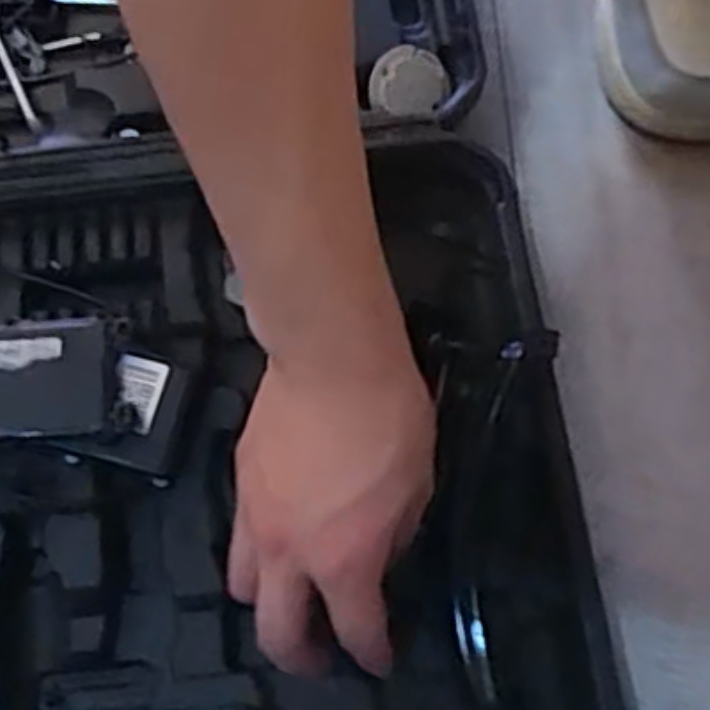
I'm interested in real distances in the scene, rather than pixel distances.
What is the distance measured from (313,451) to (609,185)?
0.910ft

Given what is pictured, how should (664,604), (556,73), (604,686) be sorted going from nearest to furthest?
(604,686), (664,604), (556,73)

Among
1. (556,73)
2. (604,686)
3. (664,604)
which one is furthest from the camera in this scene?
(556,73)

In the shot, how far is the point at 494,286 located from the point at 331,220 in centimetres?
21.5

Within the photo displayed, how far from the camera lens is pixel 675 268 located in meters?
0.552

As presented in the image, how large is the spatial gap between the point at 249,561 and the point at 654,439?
22.4 cm

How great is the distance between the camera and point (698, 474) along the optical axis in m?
0.517

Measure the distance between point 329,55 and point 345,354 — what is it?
109 millimetres

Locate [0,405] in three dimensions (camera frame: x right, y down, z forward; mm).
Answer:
(-165, 24, 454)

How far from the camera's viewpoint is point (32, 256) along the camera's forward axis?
0.515m

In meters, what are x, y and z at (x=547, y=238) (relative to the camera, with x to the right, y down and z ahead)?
(0.105, -0.064, 0.559)

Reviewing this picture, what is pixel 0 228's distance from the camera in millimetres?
516

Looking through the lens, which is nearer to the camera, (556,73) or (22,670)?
(22,670)

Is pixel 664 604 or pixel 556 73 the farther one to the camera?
pixel 556 73

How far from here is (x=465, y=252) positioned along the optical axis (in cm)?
53.6

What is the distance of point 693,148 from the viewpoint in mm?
577

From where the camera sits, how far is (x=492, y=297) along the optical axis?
0.529m

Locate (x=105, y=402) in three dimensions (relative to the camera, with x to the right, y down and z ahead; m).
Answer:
(-0.118, 0.022, 0.464)

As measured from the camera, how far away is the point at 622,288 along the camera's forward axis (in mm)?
548

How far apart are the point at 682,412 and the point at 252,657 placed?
0.247 metres

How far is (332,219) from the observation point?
0.330 m

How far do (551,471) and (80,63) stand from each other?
1.151 ft
